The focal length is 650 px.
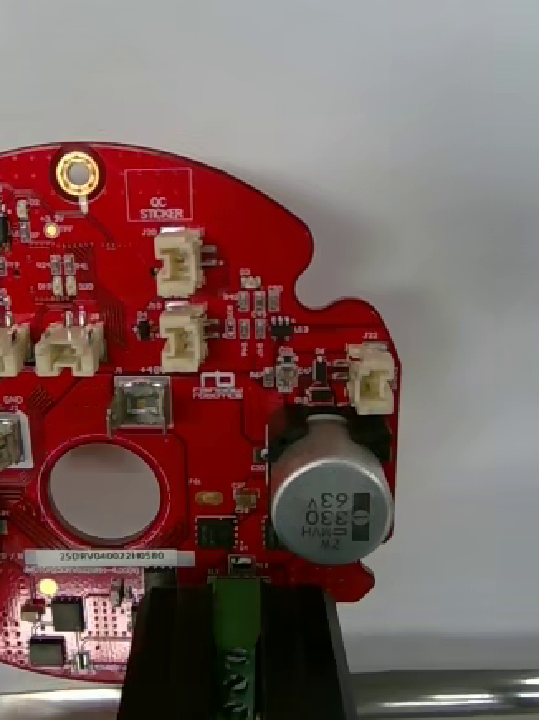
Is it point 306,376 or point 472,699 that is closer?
point 306,376

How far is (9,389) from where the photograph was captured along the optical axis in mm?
100

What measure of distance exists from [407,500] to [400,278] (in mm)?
49

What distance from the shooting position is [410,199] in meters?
0.117

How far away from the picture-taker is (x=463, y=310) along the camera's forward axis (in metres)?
0.126

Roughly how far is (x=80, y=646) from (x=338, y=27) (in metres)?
0.116

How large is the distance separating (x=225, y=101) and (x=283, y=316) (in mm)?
40

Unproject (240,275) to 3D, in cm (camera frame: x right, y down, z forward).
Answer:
(-0.4, -1.3, 9.6)

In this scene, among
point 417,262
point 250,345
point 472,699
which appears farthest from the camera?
point 472,699

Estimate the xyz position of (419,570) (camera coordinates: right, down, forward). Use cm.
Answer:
(3.3, 4.6, 15.1)

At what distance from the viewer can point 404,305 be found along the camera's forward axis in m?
0.125

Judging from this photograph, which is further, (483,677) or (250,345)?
(483,677)

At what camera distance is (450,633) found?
15.9 centimetres

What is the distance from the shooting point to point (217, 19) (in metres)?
0.103

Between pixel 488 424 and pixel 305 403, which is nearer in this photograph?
pixel 305 403

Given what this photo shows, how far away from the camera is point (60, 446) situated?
10.4 centimetres

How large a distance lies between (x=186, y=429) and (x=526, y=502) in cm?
8.2

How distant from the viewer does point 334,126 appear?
0.364ft

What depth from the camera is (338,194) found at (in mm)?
116

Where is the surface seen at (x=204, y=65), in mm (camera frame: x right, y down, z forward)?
(-11, -50, 105)

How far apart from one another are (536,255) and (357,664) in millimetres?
103

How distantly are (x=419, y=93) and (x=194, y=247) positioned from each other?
51mm

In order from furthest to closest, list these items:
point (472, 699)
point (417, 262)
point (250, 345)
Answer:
point (472, 699)
point (417, 262)
point (250, 345)
